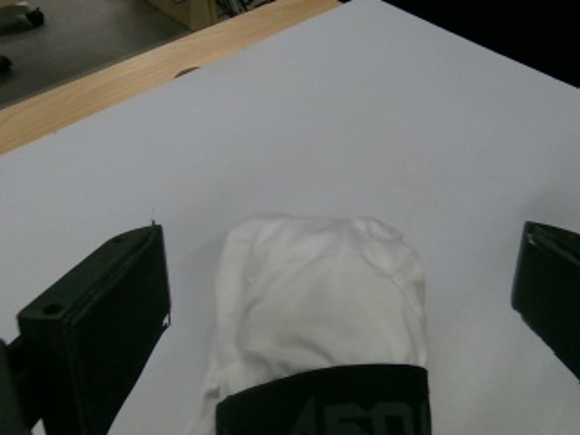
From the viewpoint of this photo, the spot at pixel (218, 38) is 18 in away.
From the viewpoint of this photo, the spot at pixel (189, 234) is 11 in away.
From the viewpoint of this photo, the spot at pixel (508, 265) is 10 in away.
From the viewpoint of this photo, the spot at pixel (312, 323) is 6 in away.
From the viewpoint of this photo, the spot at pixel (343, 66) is 16 in away.
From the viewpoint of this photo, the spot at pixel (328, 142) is 13 in away.
